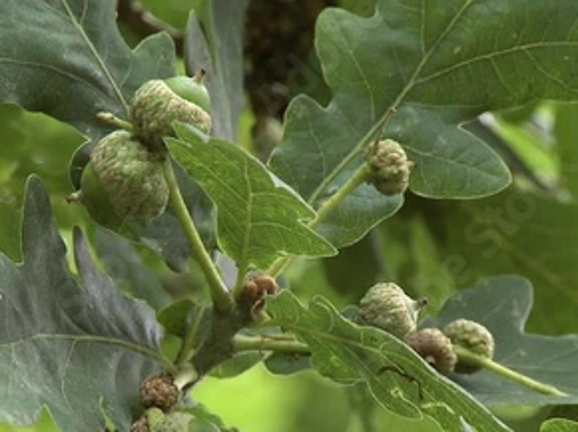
Input: How far does the stem at [198, 243] extend at its longest (millimetres)? Use a full sentence.
Output: The estimate for the length of the stem at [198, 243] is 30 mm.
Input: How far does the acorn cluster at [142, 152] extend at its longest (millimetres)? Use a full sentence.
Output: The estimate for the length of the acorn cluster at [142, 152] is 32 mm.
Input: I'm about to grab the acorn at [126, 178]. How wide is it (millimetres)? Use a full sentence.
Output: The acorn at [126, 178] has a width of 15 mm.
